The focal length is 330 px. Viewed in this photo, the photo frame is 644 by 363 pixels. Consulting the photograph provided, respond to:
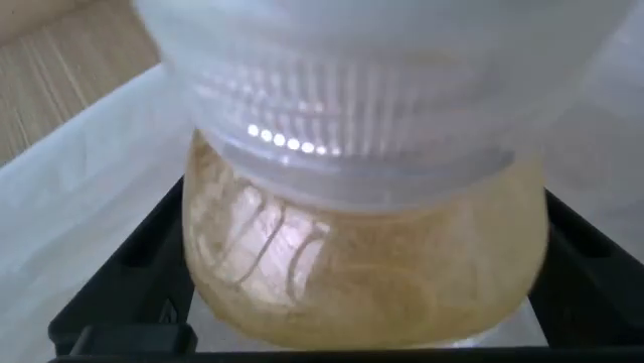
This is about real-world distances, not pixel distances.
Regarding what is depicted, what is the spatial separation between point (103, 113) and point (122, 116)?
1.7 cm

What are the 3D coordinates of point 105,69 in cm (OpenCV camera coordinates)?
(-18.5, -9.3, 27.9)

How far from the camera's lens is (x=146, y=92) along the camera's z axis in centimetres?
26.3

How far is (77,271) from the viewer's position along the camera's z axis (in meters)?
0.19

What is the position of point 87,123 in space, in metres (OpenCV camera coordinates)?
(-0.179, -0.042, 0.250)

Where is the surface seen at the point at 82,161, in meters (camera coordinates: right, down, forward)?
(-0.170, -0.012, 0.232)

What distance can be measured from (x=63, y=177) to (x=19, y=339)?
0.333 ft

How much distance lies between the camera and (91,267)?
0.19 metres

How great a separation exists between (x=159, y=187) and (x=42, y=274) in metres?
0.08

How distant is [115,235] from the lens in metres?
0.20

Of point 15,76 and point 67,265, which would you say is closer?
point 67,265

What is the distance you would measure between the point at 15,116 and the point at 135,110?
3.80 inches

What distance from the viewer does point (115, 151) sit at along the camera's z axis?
0.23 meters

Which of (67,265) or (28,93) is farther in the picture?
(28,93)

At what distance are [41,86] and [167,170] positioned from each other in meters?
0.15

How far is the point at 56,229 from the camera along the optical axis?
0.21 meters

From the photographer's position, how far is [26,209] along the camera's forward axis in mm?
215

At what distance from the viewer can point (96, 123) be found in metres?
0.25

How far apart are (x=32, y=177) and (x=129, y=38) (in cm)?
14.7

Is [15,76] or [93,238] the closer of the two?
[93,238]

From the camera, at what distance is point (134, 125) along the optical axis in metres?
0.25
